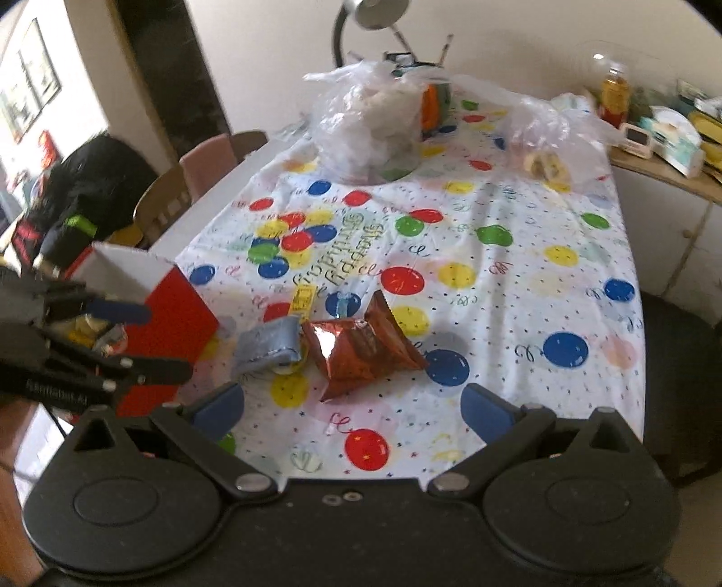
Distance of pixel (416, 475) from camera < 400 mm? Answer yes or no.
Yes
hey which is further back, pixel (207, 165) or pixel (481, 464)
Pixel (207, 165)
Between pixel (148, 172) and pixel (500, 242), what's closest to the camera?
Pixel (500, 242)
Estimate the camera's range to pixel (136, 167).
Approx. 1558 mm
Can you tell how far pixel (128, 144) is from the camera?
Approx. 1506 mm
